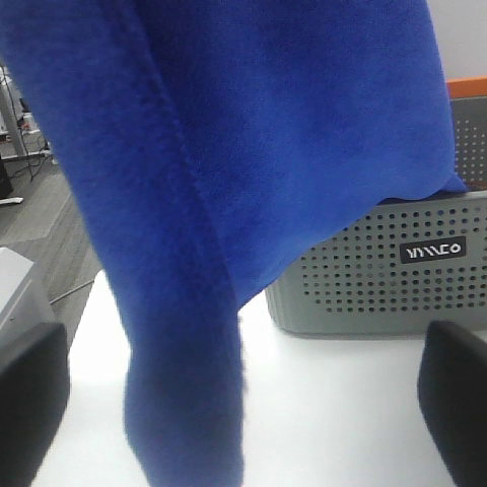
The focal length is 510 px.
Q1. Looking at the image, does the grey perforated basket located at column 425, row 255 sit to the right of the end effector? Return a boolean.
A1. true

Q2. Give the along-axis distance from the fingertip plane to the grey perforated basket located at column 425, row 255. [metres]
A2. 0.267

